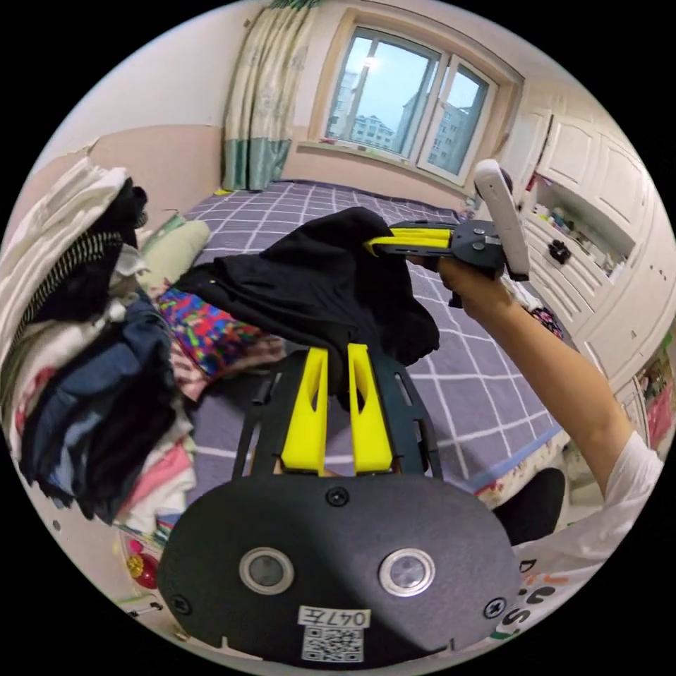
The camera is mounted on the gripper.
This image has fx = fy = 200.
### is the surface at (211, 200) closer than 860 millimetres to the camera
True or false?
False.

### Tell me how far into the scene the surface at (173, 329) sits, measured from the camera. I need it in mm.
Roughly 323 millimetres.

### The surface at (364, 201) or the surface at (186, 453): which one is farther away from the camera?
The surface at (364, 201).

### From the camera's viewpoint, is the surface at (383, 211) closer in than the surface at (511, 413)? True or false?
False.

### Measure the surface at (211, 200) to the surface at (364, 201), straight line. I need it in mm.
Roughly 1333 millimetres.

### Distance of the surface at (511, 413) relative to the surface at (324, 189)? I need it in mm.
Roughly 2205 millimetres.

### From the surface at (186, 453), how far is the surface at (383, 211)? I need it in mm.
Roughly 1907 millimetres.

